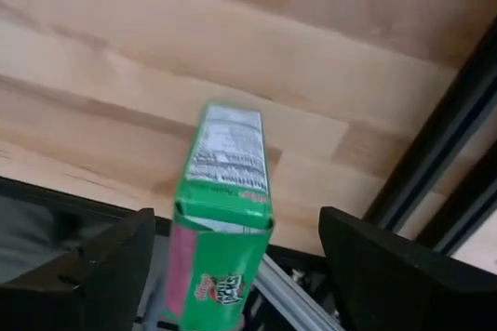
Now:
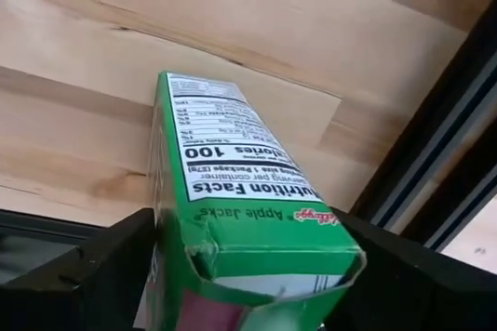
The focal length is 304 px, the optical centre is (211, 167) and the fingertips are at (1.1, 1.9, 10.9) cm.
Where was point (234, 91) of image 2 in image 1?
[253, 118]
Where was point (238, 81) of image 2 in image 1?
[266, 111]
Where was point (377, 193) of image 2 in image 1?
[384, 202]
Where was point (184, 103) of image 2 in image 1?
[211, 126]
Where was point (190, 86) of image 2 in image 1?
[221, 114]
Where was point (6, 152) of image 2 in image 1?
[98, 158]
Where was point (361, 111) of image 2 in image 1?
[369, 133]
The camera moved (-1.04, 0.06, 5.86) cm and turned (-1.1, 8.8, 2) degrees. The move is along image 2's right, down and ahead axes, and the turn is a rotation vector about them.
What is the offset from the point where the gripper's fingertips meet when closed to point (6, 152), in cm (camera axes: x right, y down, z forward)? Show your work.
Match in image 1: (98, 158)
Lens distortion: small
Without the rotation = (98, 158) rotated by (1.1, -8.8, -2) degrees = (41, 156)
Shift in x = 41 - 6 = 35 px
Pixels from centre = 41 - 211 = -170 px
Depth = (focal length · move right - pixels from centre · move ahead) / shift = (304 · (-1.04) - (-170) · 5.86) / 35 = (-316.16 - (-996.2)) / 35 = 680.04 / 35 = 19.4 cm
Right of the camera ≈ -13.3 cm
Down from the camera ≈ -1.0 cm
Offset = (right, down, depth) - fingertips = (-13.3, -1.0, 19.4) - (1.1, 1.9, 10.9) = (-14.4, -2.9, 8.5) cm
Between the fingers? no
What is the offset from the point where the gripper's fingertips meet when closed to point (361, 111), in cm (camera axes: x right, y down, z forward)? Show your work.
Match in image 1: (369, 133)
Lens distortion: small
Without the rotation = (369, 133) rotated by (1.1, -8.8, -2) degrees = (313, 125)
Shift in x = 313 - 361 = -48 px
Pixels from centre = 313 - 211 = 102 px
Depth = (focal length · move right - pixels from centre · move ahead) / shift = (304 · (-1.04) - 102 · 5.86) / (-48) = (-316.16 - 597.72) / (-48) = -913.88 / (-48) = 19.0 cm
Right of the camera ≈ 9.5 cm
Down from the camera ≈ -3.6 cm
Offset = (right, down, depth) - fingertips = (9.5, -3.6, 19.0) - (1.1, 1.9, 10.9) = (8.4, -5.5, 8.1) cm
Between the fingers? no
